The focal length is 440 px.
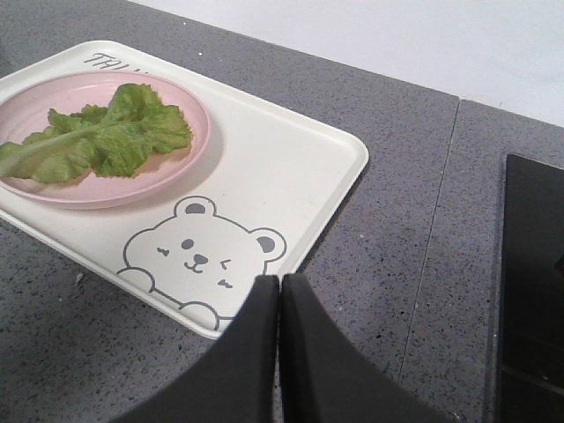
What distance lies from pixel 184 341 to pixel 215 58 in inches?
15.60

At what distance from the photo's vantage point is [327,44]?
59.6 cm

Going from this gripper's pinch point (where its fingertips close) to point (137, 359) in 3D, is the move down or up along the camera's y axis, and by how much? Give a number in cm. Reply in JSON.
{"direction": "down", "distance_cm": 7.5}

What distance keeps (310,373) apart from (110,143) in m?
0.363

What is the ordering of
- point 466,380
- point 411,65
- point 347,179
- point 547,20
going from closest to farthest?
point 466,380 < point 347,179 < point 547,20 < point 411,65

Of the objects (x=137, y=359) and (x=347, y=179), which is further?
(x=347, y=179)

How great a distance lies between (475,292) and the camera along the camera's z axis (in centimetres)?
34.9

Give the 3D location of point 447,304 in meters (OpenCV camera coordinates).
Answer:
(0.126, 0.083, 0.336)

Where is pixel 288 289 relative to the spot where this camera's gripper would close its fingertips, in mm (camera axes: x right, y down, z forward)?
(1, -7, -15)

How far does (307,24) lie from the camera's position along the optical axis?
0.590 metres

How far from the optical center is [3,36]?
1.835 feet

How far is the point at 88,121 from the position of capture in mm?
414

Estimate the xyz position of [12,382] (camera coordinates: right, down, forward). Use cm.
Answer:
(-16.2, 11.3, 26.4)

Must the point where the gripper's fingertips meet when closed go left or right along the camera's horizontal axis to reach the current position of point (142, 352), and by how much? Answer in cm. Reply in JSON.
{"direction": "left", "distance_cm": 9.1}

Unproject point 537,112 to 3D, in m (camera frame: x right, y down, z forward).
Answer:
(0.316, -0.103, 0.547)

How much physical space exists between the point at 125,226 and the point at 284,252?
129mm

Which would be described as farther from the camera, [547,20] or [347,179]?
[547,20]

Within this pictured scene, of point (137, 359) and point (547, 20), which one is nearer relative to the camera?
point (137, 359)

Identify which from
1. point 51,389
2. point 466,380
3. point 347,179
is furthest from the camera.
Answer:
point 347,179

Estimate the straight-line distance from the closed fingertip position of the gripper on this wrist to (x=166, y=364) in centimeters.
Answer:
19.4

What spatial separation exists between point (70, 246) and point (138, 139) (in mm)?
109

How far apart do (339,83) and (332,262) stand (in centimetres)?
29.1

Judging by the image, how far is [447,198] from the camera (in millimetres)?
425

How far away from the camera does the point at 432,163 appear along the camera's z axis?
46.4 centimetres

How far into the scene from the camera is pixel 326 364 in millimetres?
75

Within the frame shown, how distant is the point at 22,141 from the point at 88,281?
0.498 feet

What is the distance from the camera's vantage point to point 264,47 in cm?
61.3
